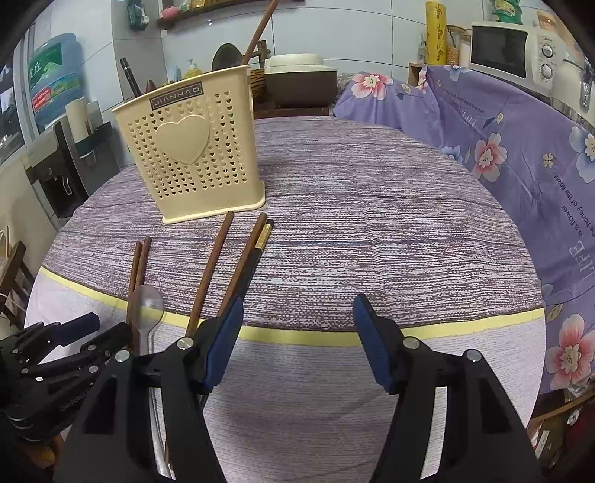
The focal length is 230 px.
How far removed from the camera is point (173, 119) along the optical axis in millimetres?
167

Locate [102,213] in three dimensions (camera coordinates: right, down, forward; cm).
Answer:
(-34.7, -4.7, 29.3)

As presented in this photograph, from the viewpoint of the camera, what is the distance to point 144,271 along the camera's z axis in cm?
19.8

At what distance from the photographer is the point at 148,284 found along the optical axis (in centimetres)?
18.6

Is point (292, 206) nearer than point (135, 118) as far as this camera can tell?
No

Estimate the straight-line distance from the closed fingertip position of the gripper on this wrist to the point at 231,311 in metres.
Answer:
0.044

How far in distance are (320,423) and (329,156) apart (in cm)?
34.3

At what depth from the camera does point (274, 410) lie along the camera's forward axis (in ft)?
0.368

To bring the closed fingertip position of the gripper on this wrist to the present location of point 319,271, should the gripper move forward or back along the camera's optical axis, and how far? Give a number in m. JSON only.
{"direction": "forward", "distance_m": 0.060}

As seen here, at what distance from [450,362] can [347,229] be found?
170mm

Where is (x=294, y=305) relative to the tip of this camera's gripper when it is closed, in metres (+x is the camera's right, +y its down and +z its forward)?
(-0.004, 0.013, 0.039)

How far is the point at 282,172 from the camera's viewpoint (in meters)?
0.313

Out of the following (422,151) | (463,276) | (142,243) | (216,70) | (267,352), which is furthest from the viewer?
(422,151)

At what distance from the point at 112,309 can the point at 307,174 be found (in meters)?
0.291

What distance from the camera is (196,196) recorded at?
23.6cm

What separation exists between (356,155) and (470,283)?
262 millimetres

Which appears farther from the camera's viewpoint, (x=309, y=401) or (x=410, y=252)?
(x=410, y=252)

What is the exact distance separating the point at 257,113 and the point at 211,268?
2.105ft

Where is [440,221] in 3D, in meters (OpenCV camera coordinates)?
(0.157, -0.021, 0.217)

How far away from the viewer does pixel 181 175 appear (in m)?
0.215

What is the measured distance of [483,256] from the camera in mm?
174

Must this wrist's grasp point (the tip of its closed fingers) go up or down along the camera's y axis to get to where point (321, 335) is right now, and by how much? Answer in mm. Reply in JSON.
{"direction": "down", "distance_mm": 30}

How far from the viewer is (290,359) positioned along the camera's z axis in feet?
0.453

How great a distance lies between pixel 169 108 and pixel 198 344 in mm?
197

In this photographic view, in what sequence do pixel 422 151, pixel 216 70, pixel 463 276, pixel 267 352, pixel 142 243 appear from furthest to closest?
pixel 422 151, pixel 142 243, pixel 216 70, pixel 463 276, pixel 267 352

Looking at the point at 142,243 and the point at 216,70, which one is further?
the point at 142,243

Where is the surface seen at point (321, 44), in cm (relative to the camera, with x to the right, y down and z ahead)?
(11.5, -95.9, 80.8)
